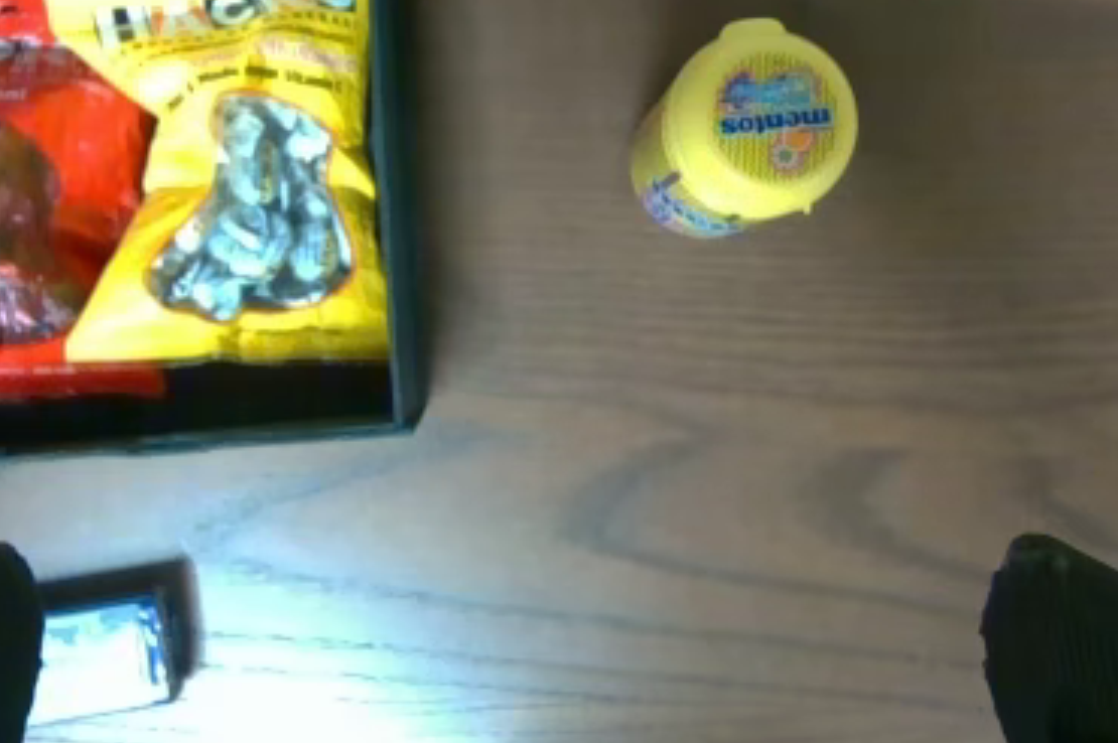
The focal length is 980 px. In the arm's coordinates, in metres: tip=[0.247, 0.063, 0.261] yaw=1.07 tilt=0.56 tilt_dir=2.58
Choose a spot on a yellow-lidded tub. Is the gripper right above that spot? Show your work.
Yellow-lidded tub: pixel (744, 140)
Spot straight below the gripper: (480, 441)
Offset right in the picture ≈ 0.075 m
Offset up in the picture ≈ 0.092 m
Picture right, in the arm's axes = (cos(yaw), sin(yaw)) = (cos(1.07), sin(1.07)) = (0.480, 0.877)
Picture up, in the arm's axes = (-sin(yaw), cos(yaw)) = (-0.877, 0.480)
Move = offset right * picture right + offset up * picture up = 0.075 * (0.480, 0.877) + 0.092 * (-0.877, 0.480) = (-0.045, 0.110) m
New position = tip + move = (0.247, 0.063) + (-0.045, 0.110) = (0.202, 0.173) m
Distance to move = sqrt((-0.045)^2 + 0.110^2) = 0.119 m
Lined up (within 0.02 m)? 0.119 >= 0.02, so no
